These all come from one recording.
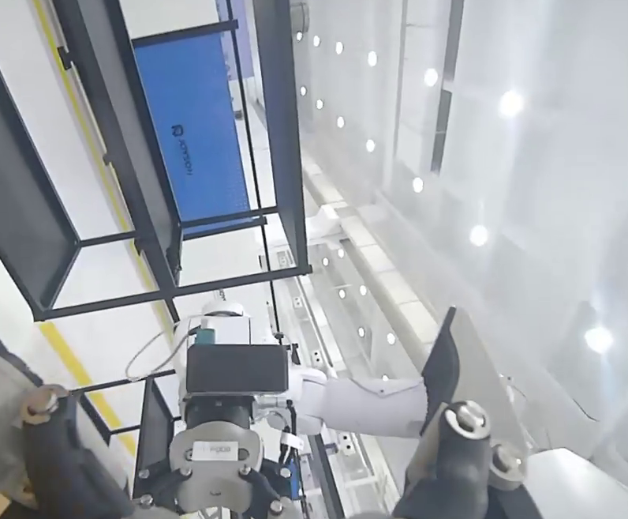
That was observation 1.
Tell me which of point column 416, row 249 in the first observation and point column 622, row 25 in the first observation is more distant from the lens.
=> Point column 416, row 249 in the first observation.
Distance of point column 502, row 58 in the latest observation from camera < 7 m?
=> Yes.
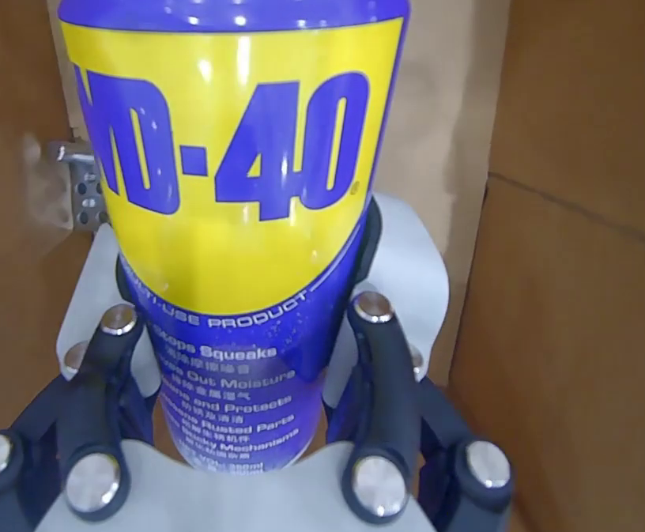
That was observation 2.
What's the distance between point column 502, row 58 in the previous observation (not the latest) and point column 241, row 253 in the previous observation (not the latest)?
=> 3.64 m.
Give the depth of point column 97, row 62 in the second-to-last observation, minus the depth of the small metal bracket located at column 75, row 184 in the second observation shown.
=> 0.45 m.
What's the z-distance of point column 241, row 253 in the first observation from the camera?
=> 3.72 m.
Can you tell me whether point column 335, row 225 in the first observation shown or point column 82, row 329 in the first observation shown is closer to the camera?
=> Point column 82, row 329 in the first observation shown.
